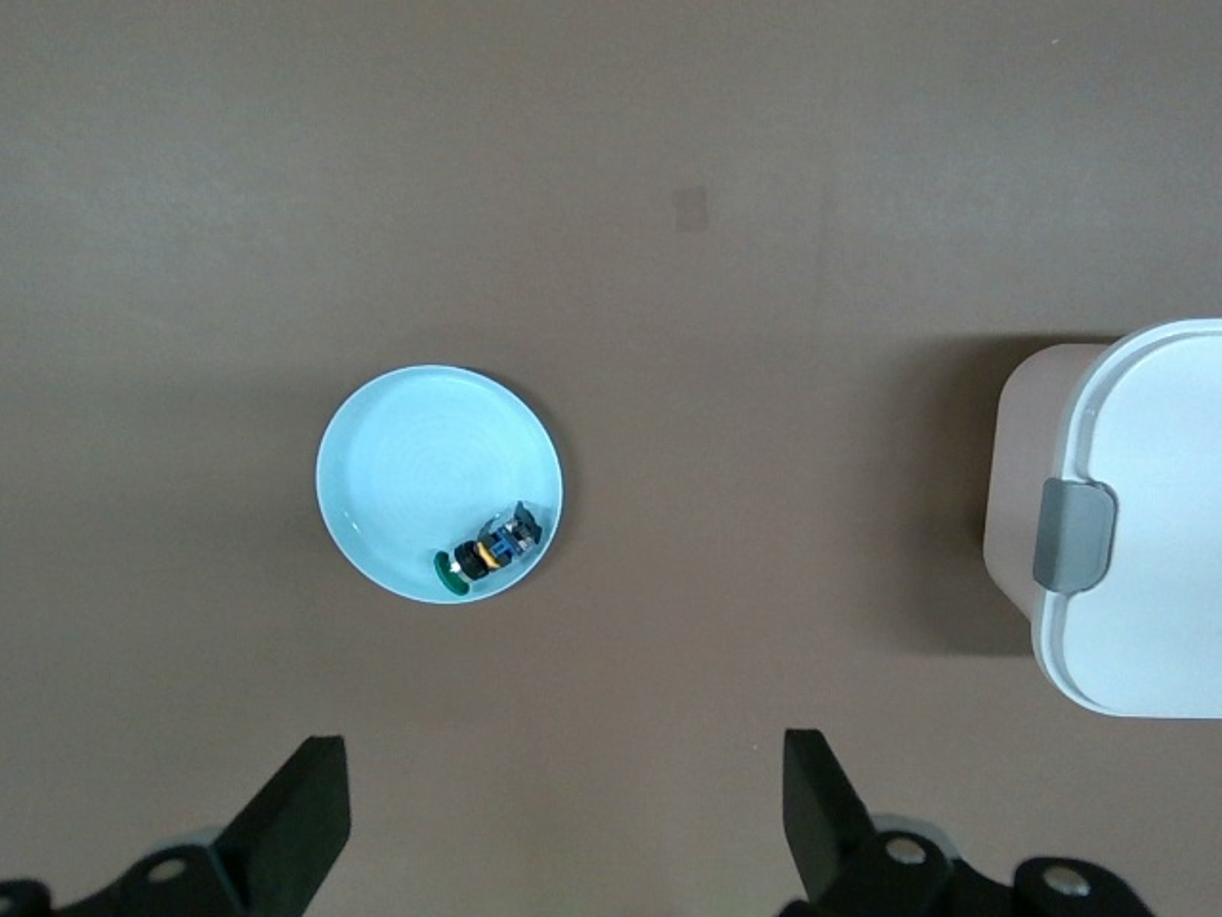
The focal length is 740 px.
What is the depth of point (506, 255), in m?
0.530
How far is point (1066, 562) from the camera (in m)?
0.395
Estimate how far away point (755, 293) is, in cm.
53.2
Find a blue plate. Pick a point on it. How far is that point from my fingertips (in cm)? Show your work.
Where the fingertips would meet: at (570, 746), depth ≈ 16.4 cm
Blue plate: at (434, 447), depth ≈ 56.1 cm
Ahead = object depth - fingertip depth = 56.1 - 16.4 = 39.7 cm
Right of the fingertips ≈ -12.8 cm
Down from the fingertips ≈ -7.7 cm
Straight-line distance = √(ahead² + right² + down²) = √(39.7² + (-12.8)² + (-7.7)²) = 42.4 cm
